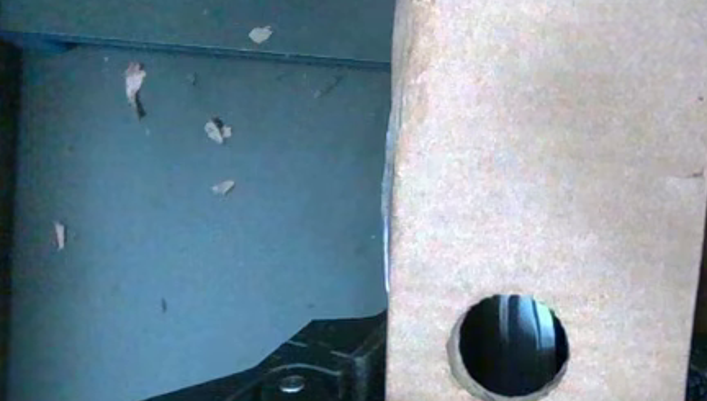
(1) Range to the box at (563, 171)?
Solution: 12 cm from the camera.
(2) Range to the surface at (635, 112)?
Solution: 11 cm from the camera.
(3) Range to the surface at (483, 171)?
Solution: 12 cm from the camera.
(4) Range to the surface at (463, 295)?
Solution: 12 cm from the camera.
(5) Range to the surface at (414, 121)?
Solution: 12 cm from the camera.
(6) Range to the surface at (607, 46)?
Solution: 11 cm from the camera.
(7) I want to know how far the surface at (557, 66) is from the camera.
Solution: The surface at (557, 66) sits about 12 cm away.
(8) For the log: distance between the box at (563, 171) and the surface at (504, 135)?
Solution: My estimate is 1 cm.
